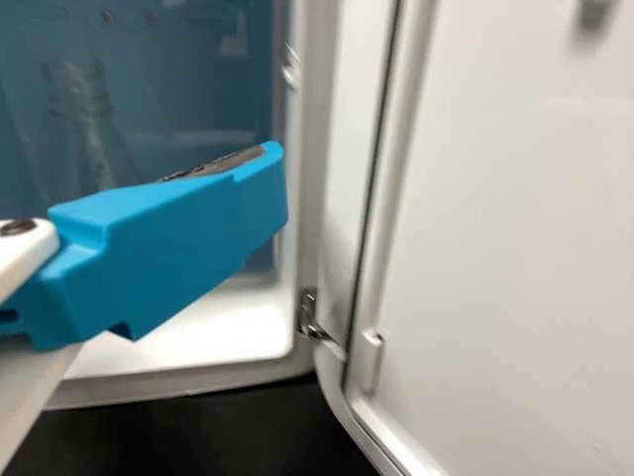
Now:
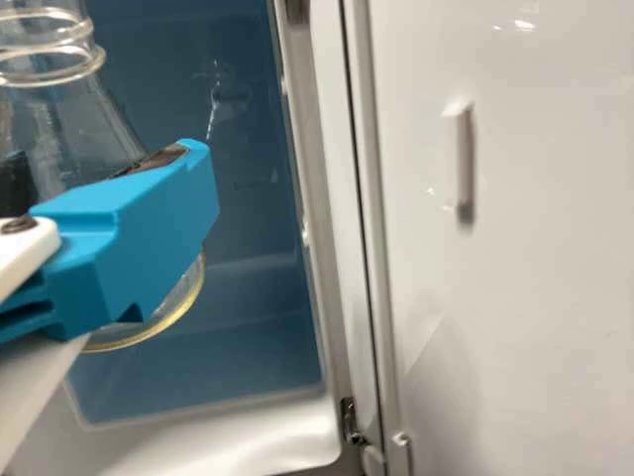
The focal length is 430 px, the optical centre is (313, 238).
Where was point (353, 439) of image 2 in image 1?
[310, 333]
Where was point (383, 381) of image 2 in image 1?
[366, 271]
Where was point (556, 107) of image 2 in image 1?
out of view
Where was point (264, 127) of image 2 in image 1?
out of view
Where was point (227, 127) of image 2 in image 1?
out of view
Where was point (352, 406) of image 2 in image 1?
[313, 297]
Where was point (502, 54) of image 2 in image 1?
out of view
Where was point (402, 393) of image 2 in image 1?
[386, 287]
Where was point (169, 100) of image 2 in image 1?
out of view
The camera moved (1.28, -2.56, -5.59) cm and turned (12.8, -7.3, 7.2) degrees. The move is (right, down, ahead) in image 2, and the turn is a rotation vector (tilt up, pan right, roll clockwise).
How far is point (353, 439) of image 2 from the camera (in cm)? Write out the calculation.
In image 1: (310, 333)
Lens distortion: small
With the camera's turn undone = (310, 333) rotated by (-12.8, 7.3, -7.2) degrees = (387, 438)
Disparity in x = 387 - 353 = 34 px
Pixels from centre = 387 - 313 = 74 px
Depth = (focal length * move right - pixels from centre * move ahead) / disparity = (430 * 1.28 - 74 * (-5.59)) / 34 = (550.4 - (-413.66)) / 34 = 964.06 / 34 = 28.4 cm
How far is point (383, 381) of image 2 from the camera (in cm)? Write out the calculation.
In image 1: (366, 271)
Lens distortion: small
With the camera's turn undone = (366, 271) rotated by (-12.8, 7.3, -7.2) degrees = (437, 362)
Disparity in x = 437 - 383 = 54 px
Pixels from centre = 437 - 313 = 124 px
Depth = (focal length * move right - pixels from centre * move ahead) / disparity = (430 * 1.28 - 124 * (-5.59)) / 54 = (550.4 - (-693.16)) / 54 = 1243.56 / 54 = 23.0 cm
